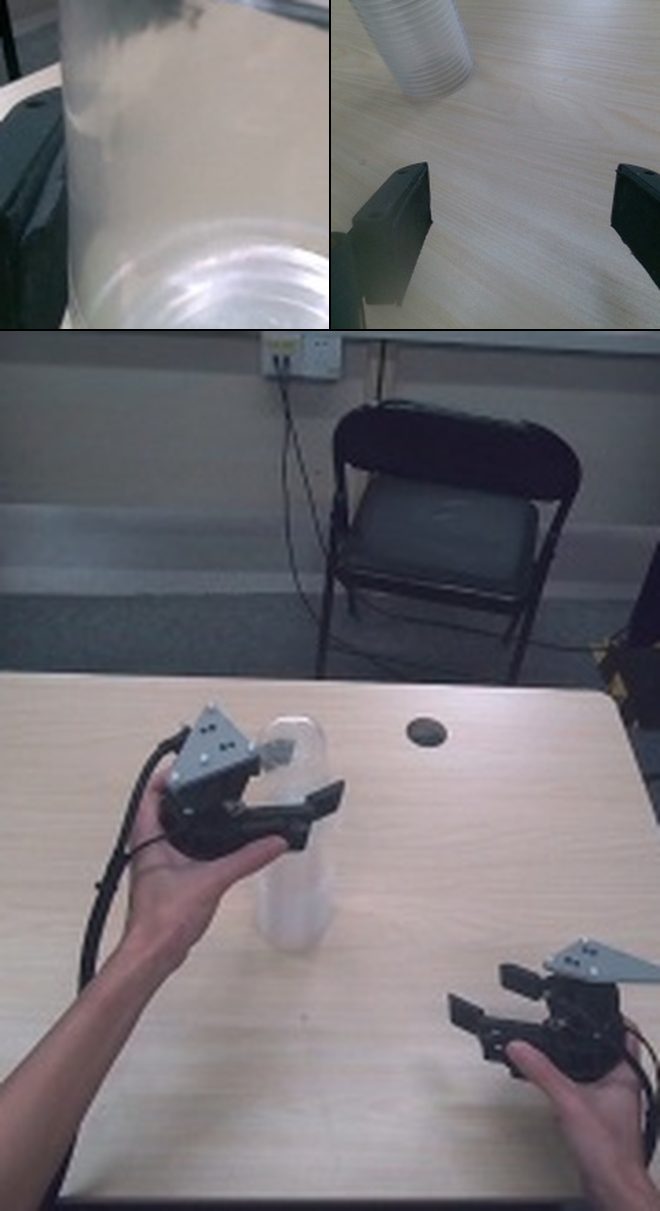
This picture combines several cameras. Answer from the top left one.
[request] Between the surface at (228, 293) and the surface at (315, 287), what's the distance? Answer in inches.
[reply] 0.3 inches
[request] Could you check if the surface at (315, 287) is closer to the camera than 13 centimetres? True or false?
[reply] True
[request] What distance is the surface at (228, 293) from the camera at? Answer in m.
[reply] 0.069 metres
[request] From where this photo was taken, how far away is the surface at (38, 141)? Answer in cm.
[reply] 8.5 centimetres
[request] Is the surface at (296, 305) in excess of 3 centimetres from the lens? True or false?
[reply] True
